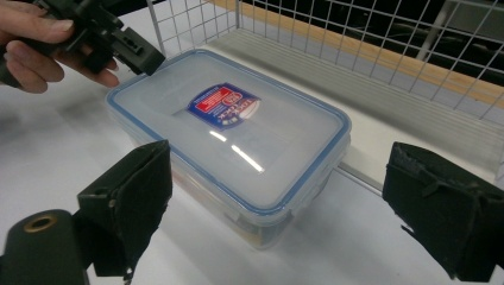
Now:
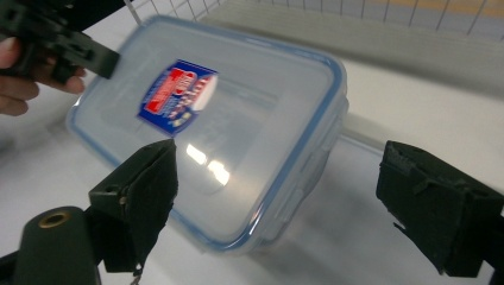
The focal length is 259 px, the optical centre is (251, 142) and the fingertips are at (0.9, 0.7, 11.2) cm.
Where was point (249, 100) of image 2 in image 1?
[279, 125]
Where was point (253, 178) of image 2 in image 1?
[282, 175]
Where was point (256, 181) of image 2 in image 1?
[284, 177]
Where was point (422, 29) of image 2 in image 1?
[399, 89]
